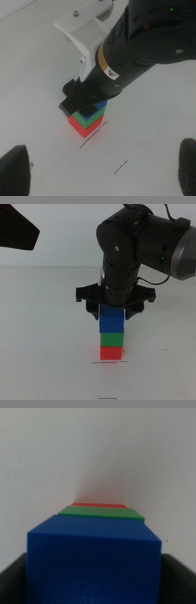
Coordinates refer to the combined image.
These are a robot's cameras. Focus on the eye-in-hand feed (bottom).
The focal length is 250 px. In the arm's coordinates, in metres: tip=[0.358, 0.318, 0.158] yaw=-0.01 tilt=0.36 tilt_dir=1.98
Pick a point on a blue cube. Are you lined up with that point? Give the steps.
Blue cube: at (95, 566)
Where the gripper would land: (95, 571)
Offset right in the image ≈ 0.002 m
Offset up in the image ≈ 0.008 m
Image right, in the arm's axes = (cos(yaw), sin(yaw)) = (cos(-0.01), sin(-0.01)) = (1.000, -0.010)
Image up, in the arm's axes = (-sin(yaw), cos(yaw)) = (0.010, 1.000)
Move = offset right · image right + offset up · image up = 0.002 · (1.000, -0.010) + 0.008 · (0.010, 1.000) = (0.002, 0.008) m
New position = tip + move = (0.358, 0.318) + (0.002, 0.008) = (0.360, 0.326) m
Length of the move = √(0.002² + 0.008²) = 0.008 m
Lined up (within 0.02 m)? 0.008 < 0.02, so yes
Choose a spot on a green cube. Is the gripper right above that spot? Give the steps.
Green cube: at (101, 513)
Where the gripper would land: (95, 571)
Offset right in the image ≈ -0.001 m
Offset up in the image ≈ 0.024 m
Image right, in the arm's axes = (cos(yaw), sin(yaw)) = (cos(-0.01), sin(-0.01)) = (1.000, -0.010)
Image up, in the arm's axes = (-sin(yaw), cos(yaw)) = (0.010, 1.000)
Move = offset right · image right + offset up · image up = -0.001 · (1.000, -0.010) + 0.024 · (0.010, 1.000) = (-0.001, 0.024) m
New position = tip + move = (0.358, 0.318) + (-0.001, 0.024) = (0.357, 0.342) m
Length of the move = √((-0.001)² + 0.024²) = 0.024 m
Lined up (within 0.02 m)? 0.024 ≥ 0.02, so no
